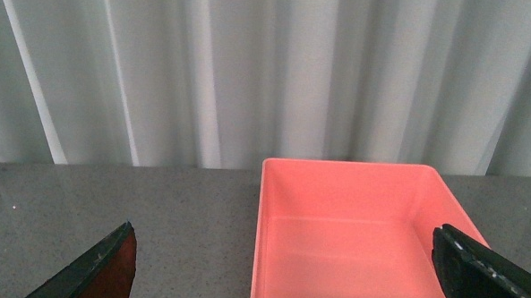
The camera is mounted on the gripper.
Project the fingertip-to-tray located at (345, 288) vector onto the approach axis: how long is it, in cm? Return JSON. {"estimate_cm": 22.4}
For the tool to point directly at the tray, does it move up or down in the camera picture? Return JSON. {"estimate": "down"}
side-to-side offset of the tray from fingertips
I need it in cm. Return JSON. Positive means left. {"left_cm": -11.1}
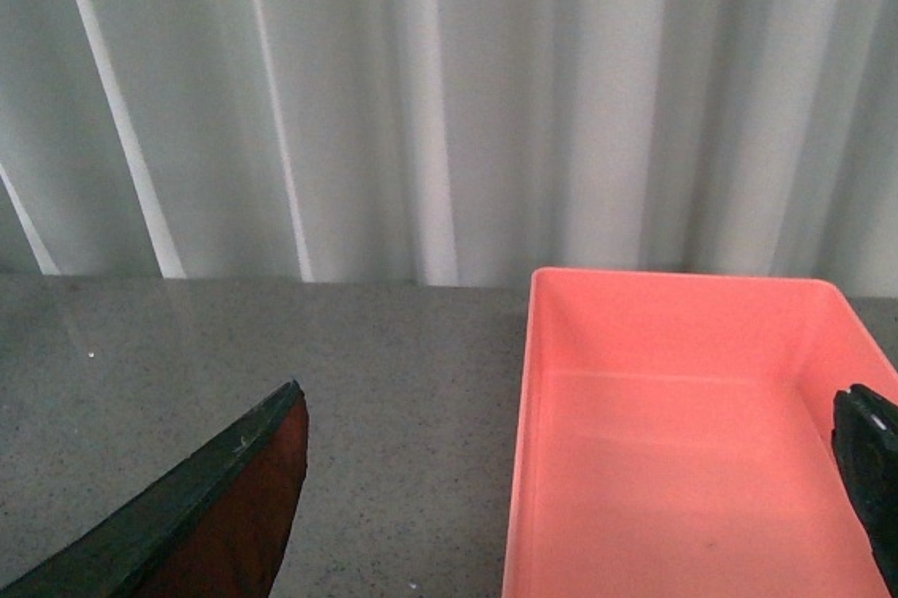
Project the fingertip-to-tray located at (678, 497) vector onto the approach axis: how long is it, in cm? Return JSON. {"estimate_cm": 22.6}
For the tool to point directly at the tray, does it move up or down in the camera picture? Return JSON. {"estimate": "down"}
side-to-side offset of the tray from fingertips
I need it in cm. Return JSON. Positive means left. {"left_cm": -11.2}
